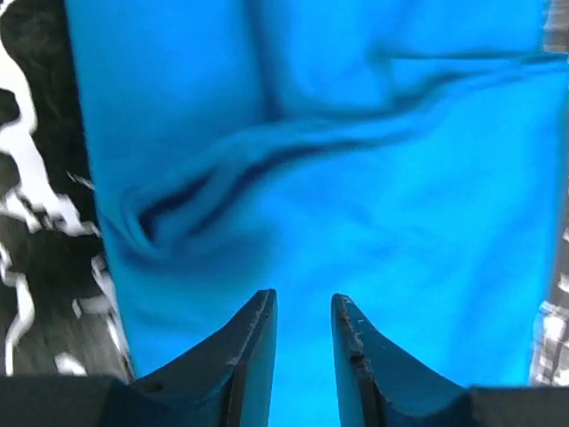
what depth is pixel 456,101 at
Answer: 17.7 centimetres
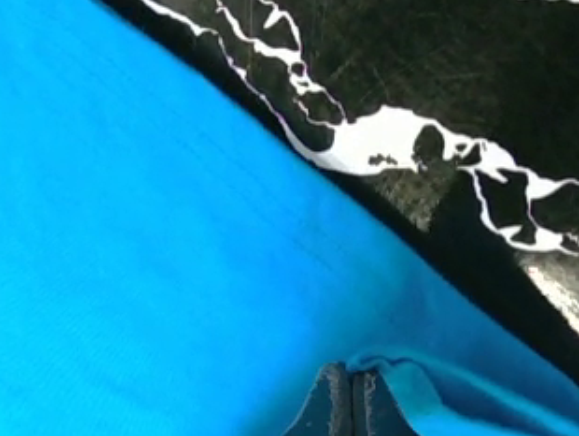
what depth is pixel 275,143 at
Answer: 17.5 centimetres
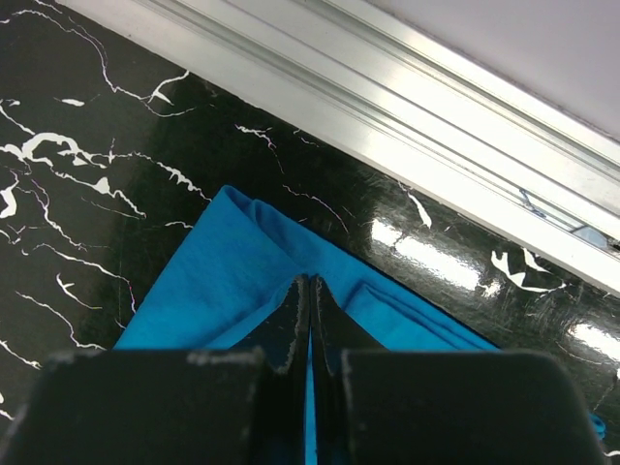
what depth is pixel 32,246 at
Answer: 18.9 centimetres
